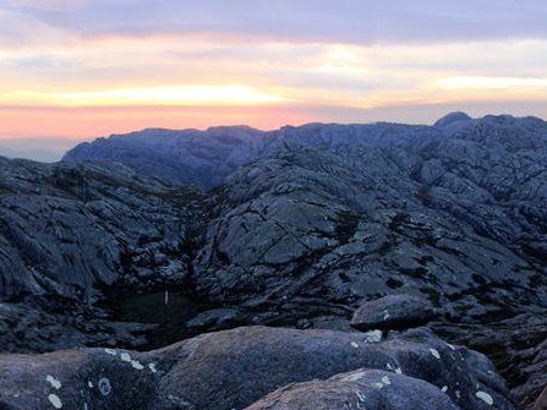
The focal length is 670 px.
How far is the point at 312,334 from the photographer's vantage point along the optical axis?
96.1 ft

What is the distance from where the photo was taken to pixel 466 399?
2885 centimetres

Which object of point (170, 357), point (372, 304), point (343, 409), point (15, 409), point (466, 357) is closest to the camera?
point (343, 409)

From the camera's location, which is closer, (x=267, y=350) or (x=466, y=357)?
(x=267, y=350)

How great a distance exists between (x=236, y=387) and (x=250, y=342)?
2.48 m

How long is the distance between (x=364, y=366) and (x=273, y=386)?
3.81 meters

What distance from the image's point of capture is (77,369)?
1046 inches

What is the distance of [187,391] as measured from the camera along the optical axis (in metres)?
26.6

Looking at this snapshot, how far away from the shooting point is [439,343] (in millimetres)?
31454

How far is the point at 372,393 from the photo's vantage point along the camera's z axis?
1703 cm

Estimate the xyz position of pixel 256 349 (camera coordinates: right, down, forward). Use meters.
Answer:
(-0.66, 6.03, 27.91)

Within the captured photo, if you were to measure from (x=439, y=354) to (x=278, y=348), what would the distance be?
7.39m

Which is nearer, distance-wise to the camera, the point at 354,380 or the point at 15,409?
the point at 354,380

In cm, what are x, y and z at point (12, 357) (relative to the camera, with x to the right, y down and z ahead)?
(-1014, 603, 2728)

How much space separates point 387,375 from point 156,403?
37.0 feet

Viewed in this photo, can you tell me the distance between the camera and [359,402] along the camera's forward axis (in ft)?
53.1

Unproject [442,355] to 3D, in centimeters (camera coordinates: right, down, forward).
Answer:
(762, 682, 2944)

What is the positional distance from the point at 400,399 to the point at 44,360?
1537cm

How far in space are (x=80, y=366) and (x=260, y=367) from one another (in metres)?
6.96

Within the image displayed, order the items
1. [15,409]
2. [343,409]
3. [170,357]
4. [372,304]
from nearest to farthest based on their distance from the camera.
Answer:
[343,409] < [15,409] < [170,357] < [372,304]

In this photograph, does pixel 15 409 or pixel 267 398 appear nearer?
pixel 267 398

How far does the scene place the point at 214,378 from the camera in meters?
26.8

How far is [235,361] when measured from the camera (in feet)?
89.8
